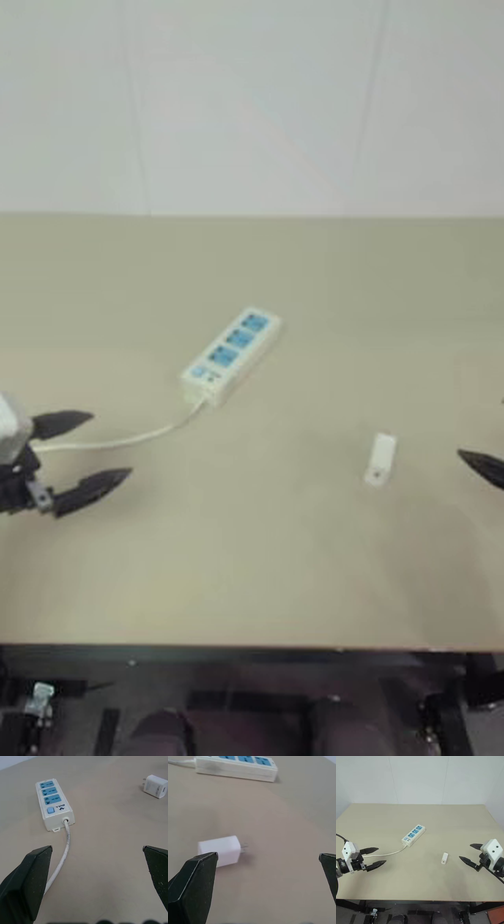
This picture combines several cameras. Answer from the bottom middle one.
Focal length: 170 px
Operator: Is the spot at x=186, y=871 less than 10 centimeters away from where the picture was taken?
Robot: yes
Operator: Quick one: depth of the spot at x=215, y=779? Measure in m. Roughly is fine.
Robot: 0.35 meters
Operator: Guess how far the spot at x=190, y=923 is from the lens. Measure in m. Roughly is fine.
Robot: 0.06 meters
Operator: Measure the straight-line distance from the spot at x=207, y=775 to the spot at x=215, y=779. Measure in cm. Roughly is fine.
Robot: 2 centimeters
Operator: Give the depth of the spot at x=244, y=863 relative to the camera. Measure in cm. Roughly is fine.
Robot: 23 centimeters
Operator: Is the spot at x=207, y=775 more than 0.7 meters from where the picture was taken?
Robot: no
